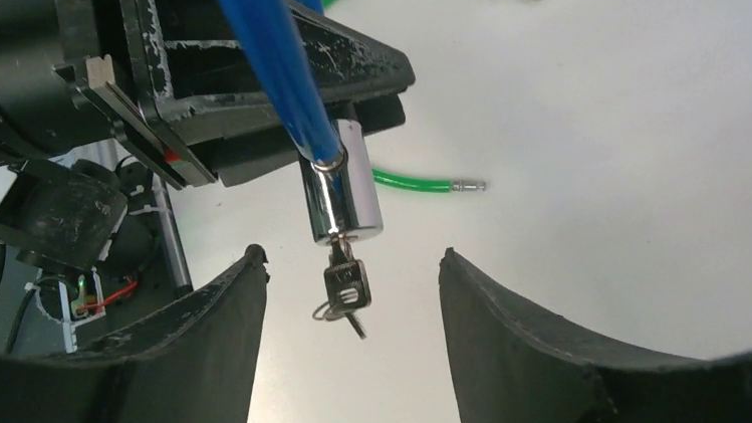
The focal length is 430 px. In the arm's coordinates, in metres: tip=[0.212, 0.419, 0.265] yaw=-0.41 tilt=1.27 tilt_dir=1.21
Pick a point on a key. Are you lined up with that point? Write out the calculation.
Key: pixel (344, 284)
Going straight down, the gripper lands at: (354, 258)
Error right in the image ≈ -0.002 m
Error up in the image ≈ -0.011 m
Image right, in the arm's axes = (cos(yaw), sin(yaw)) = (cos(-0.41), sin(-0.41)) = (0.917, -0.399)
Image up, in the arm's axes = (-sin(yaw), cos(yaw)) = (0.399, 0.917)
Move = error right × image right + error up × image up = -0.002 × (0.917, -0.399) + (-0.011) × (0.399, 0.917) = (-0.006, -0.009) m
Target = tip + move = (0.212, 0.419) + (-0.006, -0.009) = (0.206, 0.410) m
Distance to move = √((-0.006)² + (-0.009)²) = 0.011 m
Lined up (within 0.02 m)? 0.011 < 0.02, so yes
